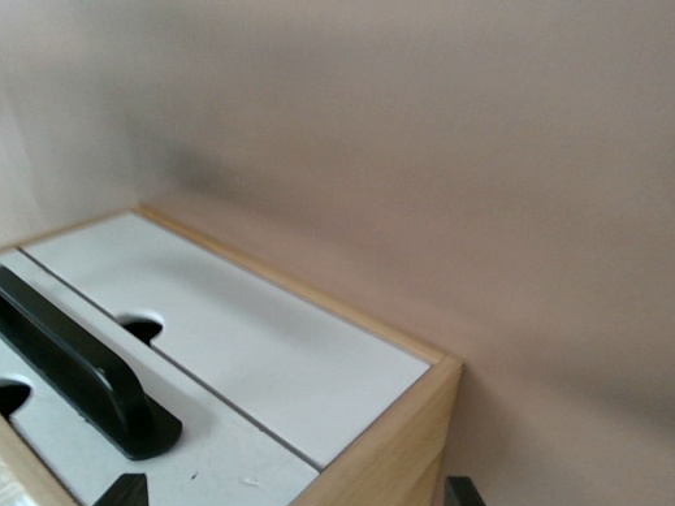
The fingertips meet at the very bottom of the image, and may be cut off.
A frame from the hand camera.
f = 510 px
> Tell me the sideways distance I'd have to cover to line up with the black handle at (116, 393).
left: 8.7 cm
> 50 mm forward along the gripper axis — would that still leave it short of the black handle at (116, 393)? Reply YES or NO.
YES
